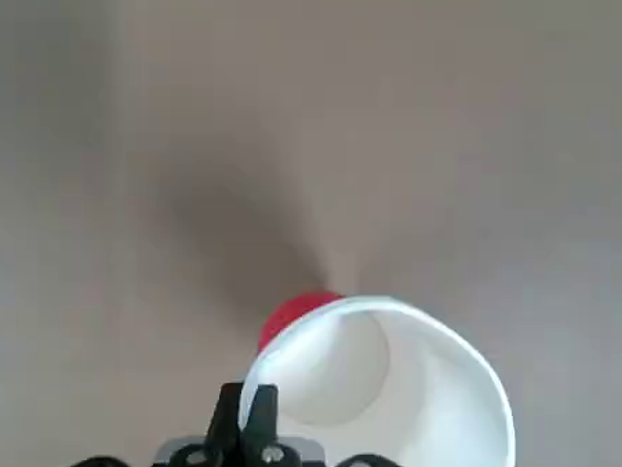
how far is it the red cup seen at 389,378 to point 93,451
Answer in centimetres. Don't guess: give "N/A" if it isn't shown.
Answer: 16.9 cm.
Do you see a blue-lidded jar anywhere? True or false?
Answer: False.
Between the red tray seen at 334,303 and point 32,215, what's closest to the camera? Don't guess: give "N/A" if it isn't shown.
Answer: N/A
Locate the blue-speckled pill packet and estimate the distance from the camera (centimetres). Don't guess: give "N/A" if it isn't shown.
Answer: N/A
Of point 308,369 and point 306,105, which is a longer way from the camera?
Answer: Point 306,105.
